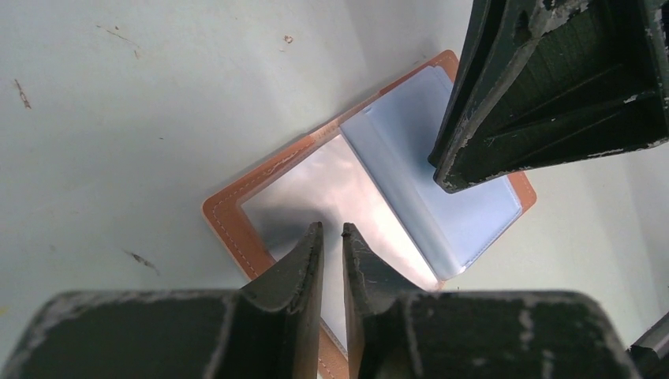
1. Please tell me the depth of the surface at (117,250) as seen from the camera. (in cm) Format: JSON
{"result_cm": 12.6}
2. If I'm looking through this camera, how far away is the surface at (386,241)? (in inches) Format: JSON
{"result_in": 6.6}
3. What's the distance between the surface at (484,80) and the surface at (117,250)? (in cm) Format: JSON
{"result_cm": 14.5}
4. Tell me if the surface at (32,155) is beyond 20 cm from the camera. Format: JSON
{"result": false}
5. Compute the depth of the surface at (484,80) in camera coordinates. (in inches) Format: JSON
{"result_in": 4.4}
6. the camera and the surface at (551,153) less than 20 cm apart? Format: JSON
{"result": true}
